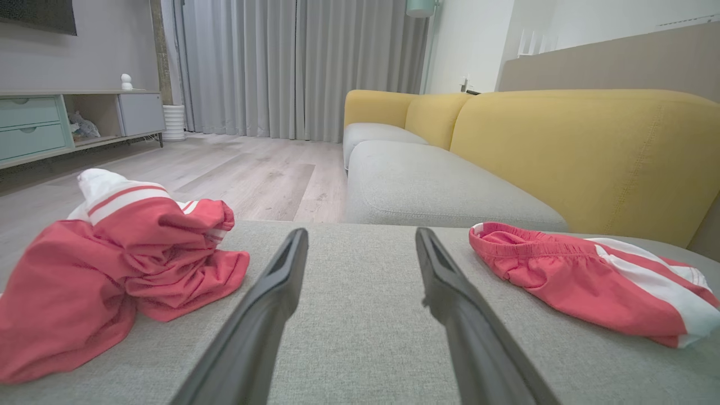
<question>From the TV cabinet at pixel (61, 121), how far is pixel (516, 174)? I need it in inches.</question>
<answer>~96.1in</answer>
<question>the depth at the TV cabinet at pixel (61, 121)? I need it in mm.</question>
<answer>~1530mm</answer>
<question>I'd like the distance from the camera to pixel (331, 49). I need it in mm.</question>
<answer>~3301mm</answer>
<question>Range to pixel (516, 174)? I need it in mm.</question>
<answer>~1020mm</answer>
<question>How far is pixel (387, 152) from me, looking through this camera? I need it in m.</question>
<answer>~1.200m</answer>
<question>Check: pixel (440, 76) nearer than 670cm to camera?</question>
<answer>yes</answer>
